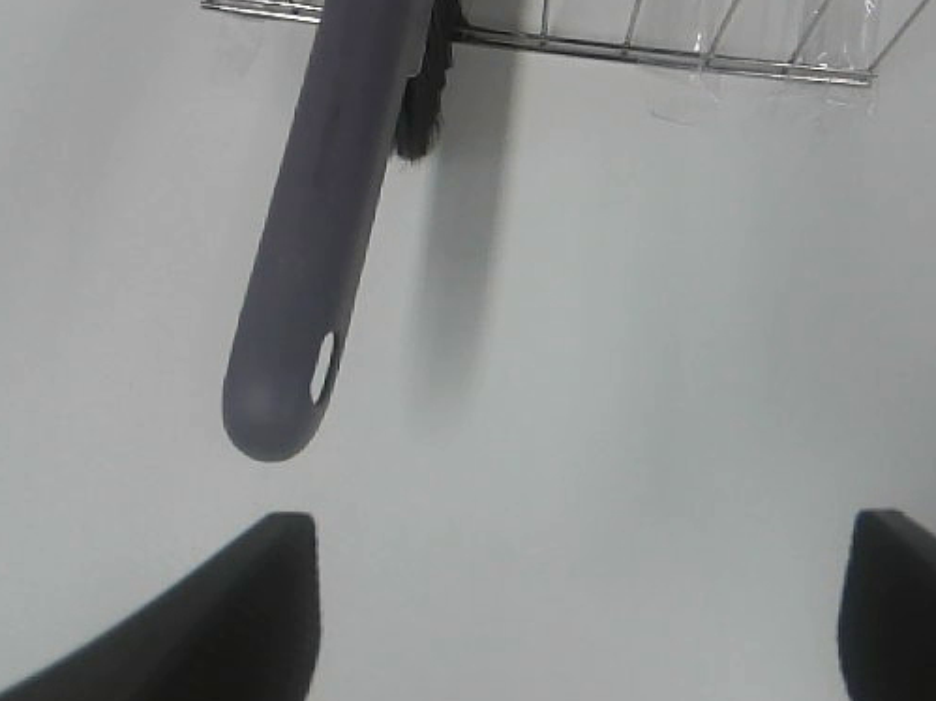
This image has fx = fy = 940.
Measured from the camera, the brush handle is 27 centimetres away.
Pointing the fingers straight at the brush handle calls for a shift of 7 centimetres to the left and 1 centimetre up.
